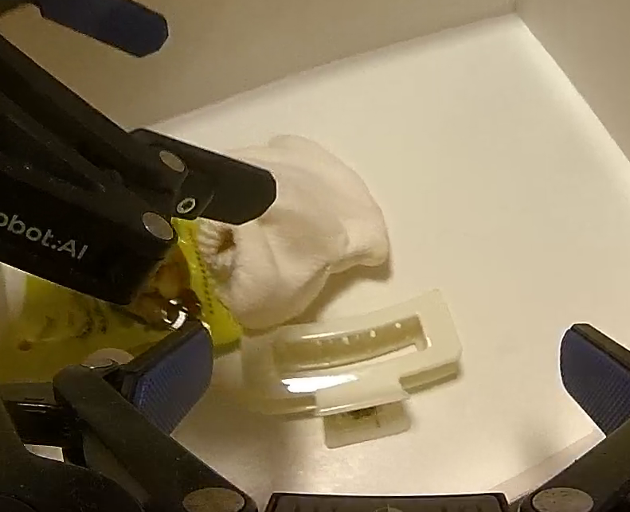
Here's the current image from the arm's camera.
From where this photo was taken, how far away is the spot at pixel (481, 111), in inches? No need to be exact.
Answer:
12
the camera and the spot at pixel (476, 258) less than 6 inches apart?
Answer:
Nope
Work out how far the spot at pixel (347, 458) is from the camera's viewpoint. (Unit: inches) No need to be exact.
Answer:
9
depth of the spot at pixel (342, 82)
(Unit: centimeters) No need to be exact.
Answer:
32
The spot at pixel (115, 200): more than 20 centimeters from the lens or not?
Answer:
Nope
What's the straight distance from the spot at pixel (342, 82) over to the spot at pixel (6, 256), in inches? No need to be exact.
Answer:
10
